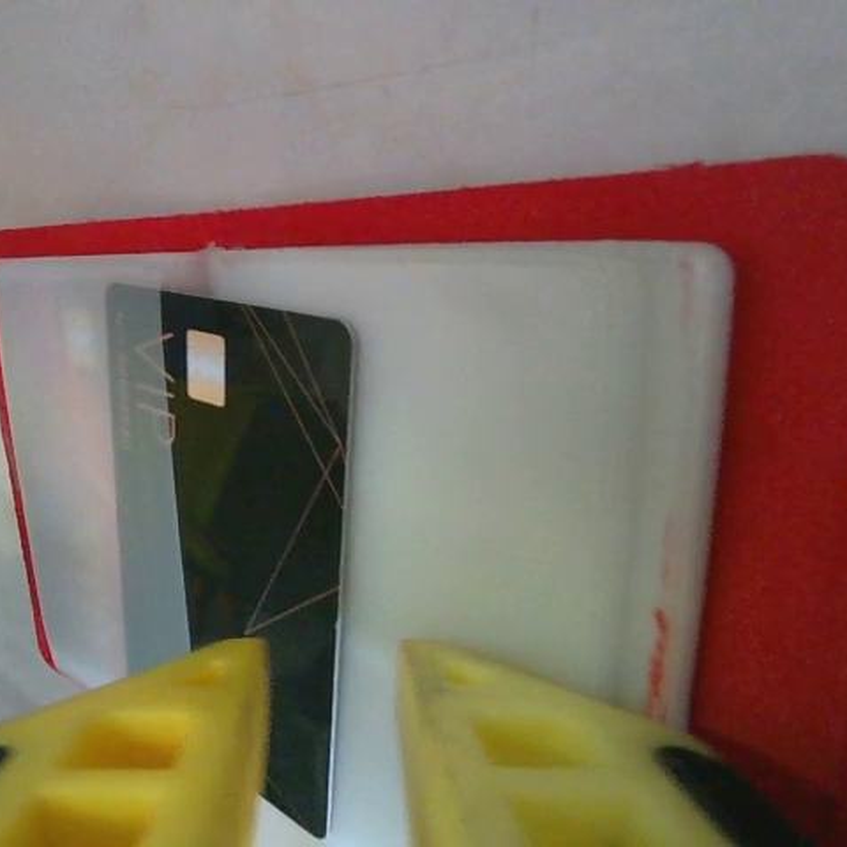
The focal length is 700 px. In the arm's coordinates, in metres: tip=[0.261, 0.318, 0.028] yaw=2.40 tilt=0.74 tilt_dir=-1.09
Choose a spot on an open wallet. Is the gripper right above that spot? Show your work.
Open wallet: at (803, 443)
Where the gripper would land: (379, 640)
Error right in the picture ≈ 0.048 m
Error up in the picture ≈ 0.038 m
Picture right, in the arm's axes = (cos(yaw), sin(yaw)) = (cos(2.40), sin(2.40)) = (-0.737, 0.675)
Picture up, in the arm's axes = (-sin(yaw), cos(yaw)) = (-0.675, -0.737)
Move = error right × picture right + error up × picture up = 0.048 × (-0.737, 0.675) + 0.038 × (-0.675, -0.737) = (-0.061, 0.004) m
Goal = tip + move = (0.261, 0.318) + (-0.061, 0.004) = (0.200, 0.322) m
Length of the move = √((-0.061)² + 0.004²) = 0.061 m
Lined up (within 0.02 m)? 0.061 ≥ 0.02, so no
